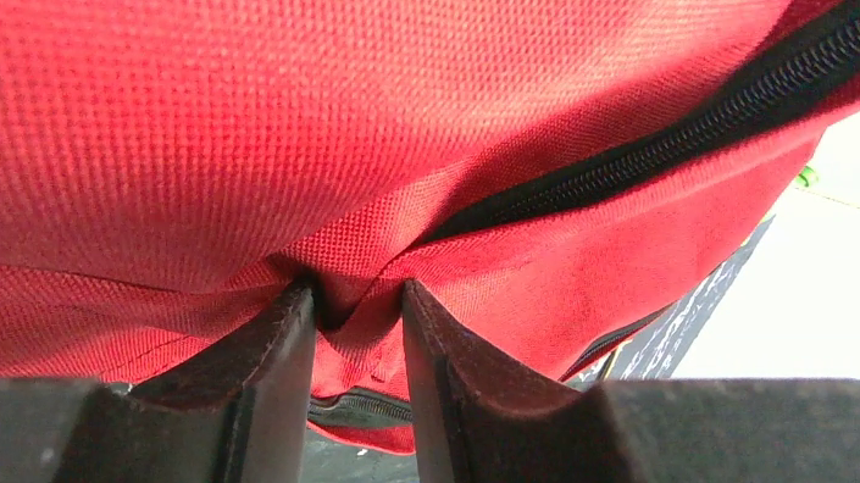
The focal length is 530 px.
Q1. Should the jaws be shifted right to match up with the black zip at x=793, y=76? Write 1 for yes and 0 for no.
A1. 1

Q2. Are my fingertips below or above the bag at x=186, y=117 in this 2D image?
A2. below

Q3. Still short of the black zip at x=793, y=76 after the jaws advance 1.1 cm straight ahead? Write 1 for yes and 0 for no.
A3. 1

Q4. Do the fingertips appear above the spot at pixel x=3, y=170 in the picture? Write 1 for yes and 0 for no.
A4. 0

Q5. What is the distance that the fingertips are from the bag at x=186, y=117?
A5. 78 mm

